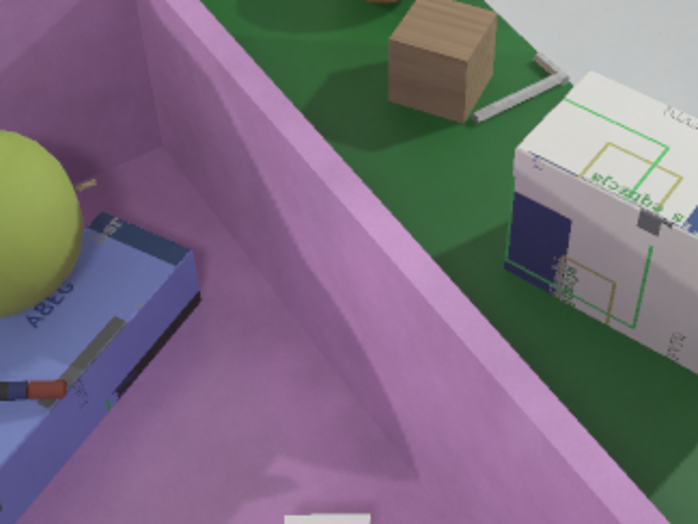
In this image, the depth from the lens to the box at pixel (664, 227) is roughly 49 cm.
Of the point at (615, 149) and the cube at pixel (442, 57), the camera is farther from the cube at pixel (442, 57).
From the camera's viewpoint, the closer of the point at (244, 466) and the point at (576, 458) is the point at (576, 458).
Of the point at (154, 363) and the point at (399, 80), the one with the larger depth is the point at (399, 80).
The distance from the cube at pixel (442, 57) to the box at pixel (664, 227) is 18 cm.
